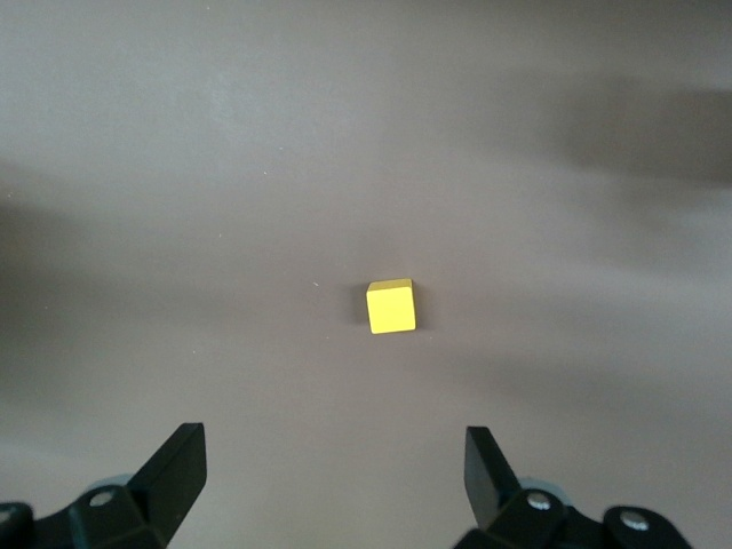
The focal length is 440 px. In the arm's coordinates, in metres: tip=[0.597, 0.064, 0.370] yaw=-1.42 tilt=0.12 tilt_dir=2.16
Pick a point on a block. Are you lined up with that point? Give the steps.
Block: at (390, 297)
Where the gripper would land: (390, 274)
Gap right in the image ~ 0.002 m
Gap up in the image ~ -0.018 m
Image right, in the arm's axes = (cos(yaw), sin(yaw)) = (cos(-1.42), sin(-1.42)) = (0.150, -0.989)
Image up, in the arm's axes = (-sin(yaw), cos(yaw)) = (0.989, 0.150)
Move = gap right * image right + gap up * image up = 0.002 * (0.150, -0.989) + (-0.018) * (0.989, 0.150) = (-0.018, -0.005) m
Target = tip + move = (0.597, 0.064) + (-0.018, -0.005) = (0.579, 0.059) m
Distance to move = sqrt((-0.018)**2 + (-0.005)**2) = 0.019 m
Lined up (within 0.02 m)? 0.019 < 0.02, so yes
